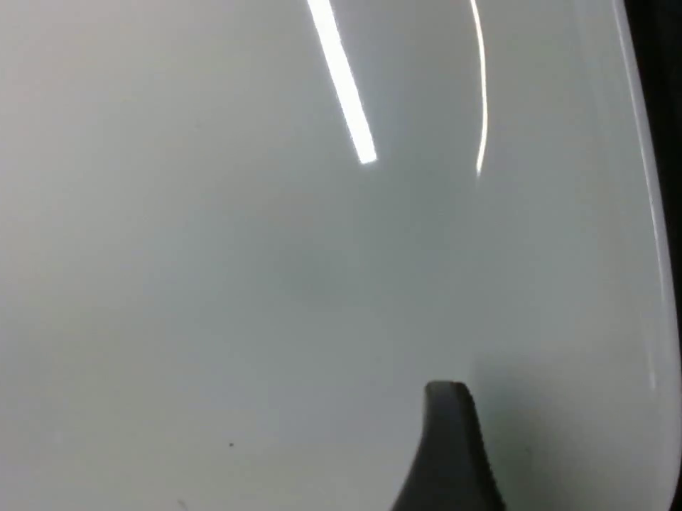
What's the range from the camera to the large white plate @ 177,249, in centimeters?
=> Around 16.2 cm.
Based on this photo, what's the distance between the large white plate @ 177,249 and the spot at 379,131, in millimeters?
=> Around 58 mm.
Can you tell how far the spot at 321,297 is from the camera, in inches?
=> Around 6.1 in.
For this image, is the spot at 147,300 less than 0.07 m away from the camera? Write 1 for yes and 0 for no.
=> 0
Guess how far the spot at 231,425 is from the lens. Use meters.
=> Around 0.165 m.
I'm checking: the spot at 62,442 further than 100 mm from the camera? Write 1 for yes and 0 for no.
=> 1
